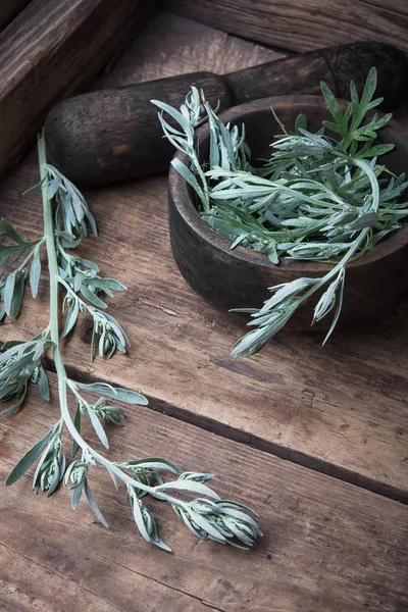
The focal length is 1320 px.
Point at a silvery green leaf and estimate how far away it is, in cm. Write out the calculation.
Position in the image: (337, 310)
Opposite edges: (323, 345), (345, 274)
Span in pixels = √((345 − 323)² + (345 − 274)²) = 74 px
Physical span ≈ 3.2 cm
Depth = focal length × physical span / span in pixels = 1320 × 3.2 / 74 = 57.1 cm
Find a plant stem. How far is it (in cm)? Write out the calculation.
Position in the image: (56, 341)
Opposite edges: (38, 142), (123, 481)
Span in pixels = √((123 − 38)² + (481 − 142)²) = 349 px
Physical span ≈ 16.9 cm
Depth = focal length × physical span / span in pixels = 1320 × 16.9 / 349 = 63.9 cm
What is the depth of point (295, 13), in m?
0.769
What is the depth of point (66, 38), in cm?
71.4
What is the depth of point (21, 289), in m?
0.646
